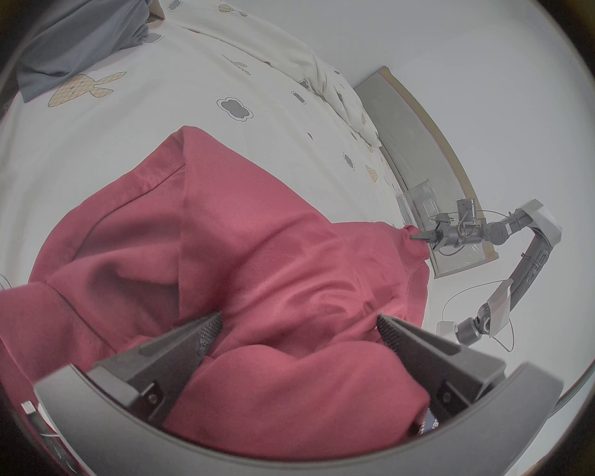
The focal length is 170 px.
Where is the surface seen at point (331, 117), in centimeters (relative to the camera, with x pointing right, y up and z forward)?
(10.2, 35.6, 41.7)

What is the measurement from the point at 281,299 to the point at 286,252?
0.026 metres

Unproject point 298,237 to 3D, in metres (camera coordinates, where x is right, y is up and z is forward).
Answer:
(0.001, 0.000, 0.100)

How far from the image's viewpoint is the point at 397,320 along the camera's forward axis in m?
0.077

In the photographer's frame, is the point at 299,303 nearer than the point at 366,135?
Yes

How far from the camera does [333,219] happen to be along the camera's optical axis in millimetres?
207

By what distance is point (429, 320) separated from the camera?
0.440 m

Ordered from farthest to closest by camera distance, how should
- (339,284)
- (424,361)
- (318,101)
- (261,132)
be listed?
(318,101) → (261,132) → (339,284) → (424,361)

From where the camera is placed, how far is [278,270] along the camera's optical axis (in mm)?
88

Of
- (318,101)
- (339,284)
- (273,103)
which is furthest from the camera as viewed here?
(318,101)

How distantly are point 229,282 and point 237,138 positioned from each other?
0.141 m

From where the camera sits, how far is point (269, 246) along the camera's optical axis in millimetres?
89

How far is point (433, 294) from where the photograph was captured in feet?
1.984

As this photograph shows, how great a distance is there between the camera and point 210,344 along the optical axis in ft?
0.244

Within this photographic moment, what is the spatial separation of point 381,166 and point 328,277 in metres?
0.737

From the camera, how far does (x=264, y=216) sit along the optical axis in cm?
8.6

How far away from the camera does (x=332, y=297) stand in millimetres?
98

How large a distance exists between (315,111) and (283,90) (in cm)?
10.6

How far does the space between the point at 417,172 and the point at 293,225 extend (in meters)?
1.097

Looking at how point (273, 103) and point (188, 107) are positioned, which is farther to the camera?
point (273, 103)

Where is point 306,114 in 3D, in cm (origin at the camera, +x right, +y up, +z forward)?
(1.9, 25.9, 29.7)

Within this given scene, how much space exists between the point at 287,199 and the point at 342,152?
31.1cm
